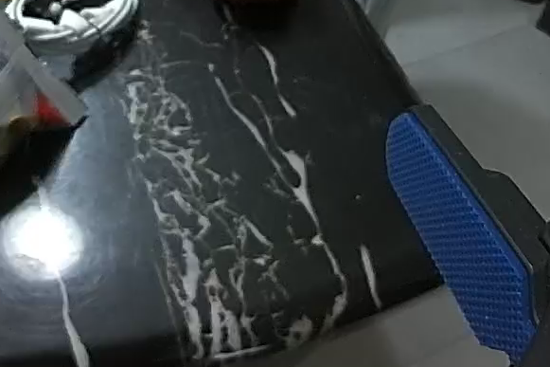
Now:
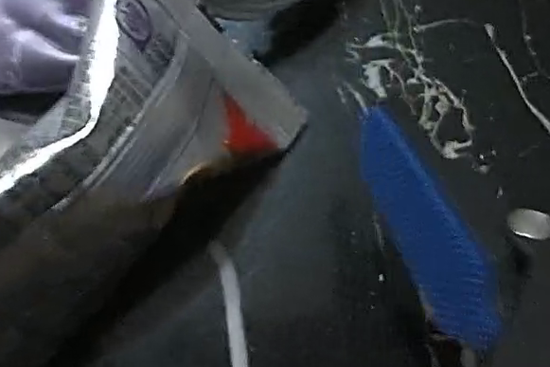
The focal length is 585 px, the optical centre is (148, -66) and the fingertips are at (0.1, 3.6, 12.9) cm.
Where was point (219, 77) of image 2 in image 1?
[33, 79]
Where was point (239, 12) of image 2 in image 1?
[51, 50]
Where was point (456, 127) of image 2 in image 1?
[181, 119]
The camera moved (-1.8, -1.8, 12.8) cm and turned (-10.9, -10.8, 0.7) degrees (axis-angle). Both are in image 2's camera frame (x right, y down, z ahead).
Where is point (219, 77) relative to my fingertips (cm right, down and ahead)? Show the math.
Same point in image 1: (33, 79)
Lens distortion: small
Without the rotation = (33, 79) rotated by (10.9, 10.8, -0.7) degrees = (148, -36)
Disparity in y = -36 - 77 = -113 px
Pixels from centre = -36 - (-66) = 30 px
Depth = (focal length * move down - pixels from centre * move ahead) / disparity = (585 * (-1.8) - 30 * 12.8) / (-113) = (-1053 - 384) / (-113) = -1437 / (-113) = 12.7 cm
Right of the camera = (x - centre x) * depth / focal length = (219 - 148) * 12.7 / 585 = 1.5 cm
Down from the camera = (y - centre y) * depth / focal length = (77 - (-66)) * 12.7 / 585 = 3.1 cm
Offset = (right, down, depth) - fingertips = (1.5, 3.1, 12.7) - (0.1, 3.6, 12.9) = (1.4, -0.5, -0.2) cm
Between the fingers? yes
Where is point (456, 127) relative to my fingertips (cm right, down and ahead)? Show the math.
Same point in image 1: (181, 119)
Lens distortion: too large to triangulate
Depth by eye ~ 13.8 cm
Right of the camera ~ 8.5 cm
Down from the camera ~ 5.3 cm
Offset = (right, down, depth) - fingertips = (8.5, 5.3, 13.8) - (0.1, 3.6, 12.9) = (8.4, 1.7, 0.9) cm
Between the fingers? no
